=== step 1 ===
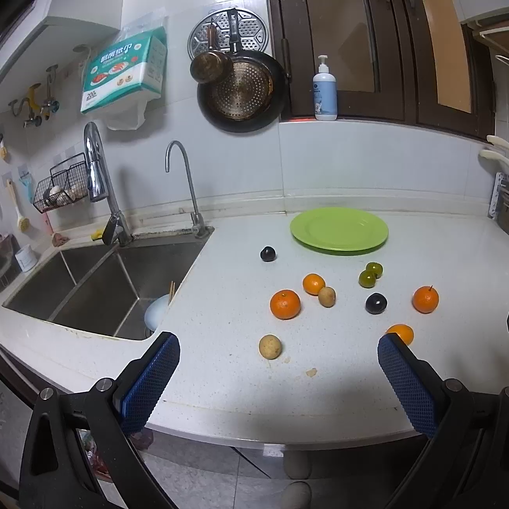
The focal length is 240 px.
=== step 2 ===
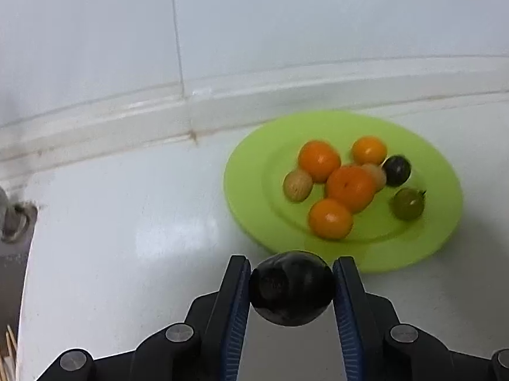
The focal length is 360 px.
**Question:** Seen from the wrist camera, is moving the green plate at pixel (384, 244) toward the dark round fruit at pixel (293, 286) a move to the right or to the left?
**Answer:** left

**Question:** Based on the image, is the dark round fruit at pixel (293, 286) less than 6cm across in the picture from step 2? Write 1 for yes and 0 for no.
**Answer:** 1

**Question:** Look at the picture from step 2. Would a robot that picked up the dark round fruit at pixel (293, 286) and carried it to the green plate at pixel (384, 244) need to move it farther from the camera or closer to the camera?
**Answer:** farther

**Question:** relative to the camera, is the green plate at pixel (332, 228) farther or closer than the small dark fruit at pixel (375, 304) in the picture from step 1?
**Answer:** farther

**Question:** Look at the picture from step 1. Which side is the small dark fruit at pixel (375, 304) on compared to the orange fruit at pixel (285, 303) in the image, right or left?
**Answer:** right

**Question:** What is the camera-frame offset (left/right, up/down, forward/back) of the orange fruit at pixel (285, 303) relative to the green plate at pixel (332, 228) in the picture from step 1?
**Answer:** left 12cm; down 13cm; back 23cm

